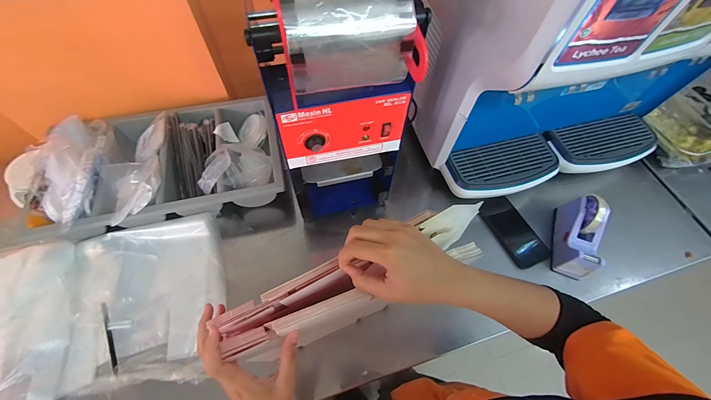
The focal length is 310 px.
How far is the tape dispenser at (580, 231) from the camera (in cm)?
64.3
